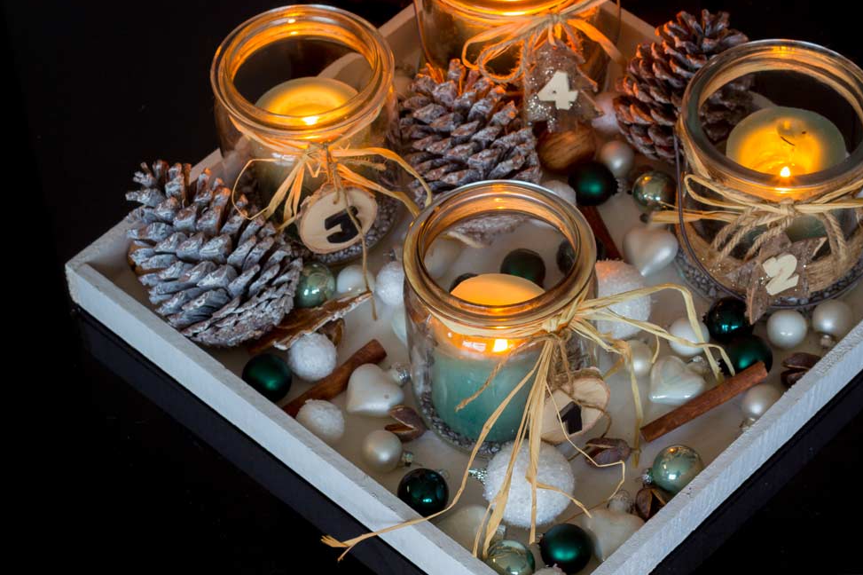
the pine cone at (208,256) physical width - 0.060 m
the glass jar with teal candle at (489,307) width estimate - 0.084 m
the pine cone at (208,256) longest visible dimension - 0.090 m
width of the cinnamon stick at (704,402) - 0.008 m
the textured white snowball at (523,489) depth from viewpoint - 1.096 m
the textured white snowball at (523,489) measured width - 0.038 m
